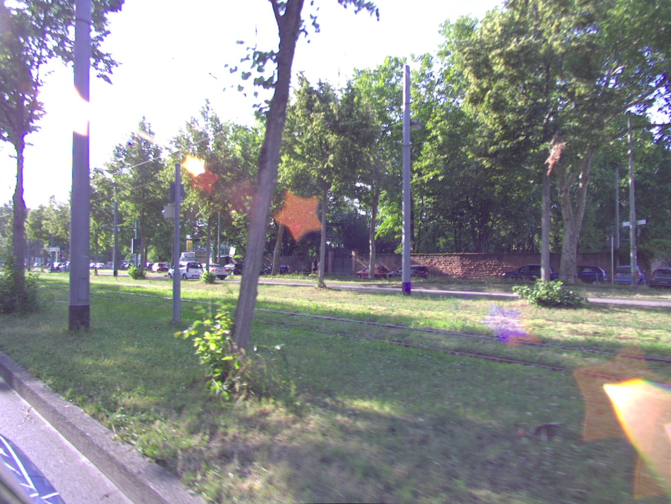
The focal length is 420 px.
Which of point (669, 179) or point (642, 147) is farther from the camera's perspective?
point (669, 179)

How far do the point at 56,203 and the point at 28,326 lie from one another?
44.1m

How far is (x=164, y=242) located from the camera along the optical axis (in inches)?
2358

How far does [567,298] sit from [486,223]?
27256 mm

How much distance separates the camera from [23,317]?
34.2 ft

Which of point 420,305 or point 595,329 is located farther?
point 420,305

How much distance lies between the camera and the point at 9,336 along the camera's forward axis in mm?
7911

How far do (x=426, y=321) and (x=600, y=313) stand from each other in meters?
5.10

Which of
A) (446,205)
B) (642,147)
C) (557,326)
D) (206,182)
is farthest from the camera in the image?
(446,205)

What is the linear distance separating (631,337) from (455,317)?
11.9ft

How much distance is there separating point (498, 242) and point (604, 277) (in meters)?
20.4

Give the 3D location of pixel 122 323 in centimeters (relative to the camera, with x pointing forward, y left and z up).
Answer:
(985, 493, -161)

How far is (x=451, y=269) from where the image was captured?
131ft

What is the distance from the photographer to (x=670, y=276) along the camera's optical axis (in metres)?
26.4

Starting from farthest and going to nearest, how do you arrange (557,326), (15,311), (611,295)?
(611,295) → (15,311) → (557,326)

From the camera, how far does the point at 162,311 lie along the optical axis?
12.0m

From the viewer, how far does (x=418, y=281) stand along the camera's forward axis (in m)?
30.0

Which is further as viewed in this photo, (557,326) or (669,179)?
(669,179)

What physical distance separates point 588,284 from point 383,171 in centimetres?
1392

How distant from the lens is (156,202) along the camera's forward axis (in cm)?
3073

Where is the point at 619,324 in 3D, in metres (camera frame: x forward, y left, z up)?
(8.95, -6.20, -1.53)

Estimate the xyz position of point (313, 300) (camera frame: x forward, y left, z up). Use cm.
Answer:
(1583, 83, -180)

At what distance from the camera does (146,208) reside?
102 ft
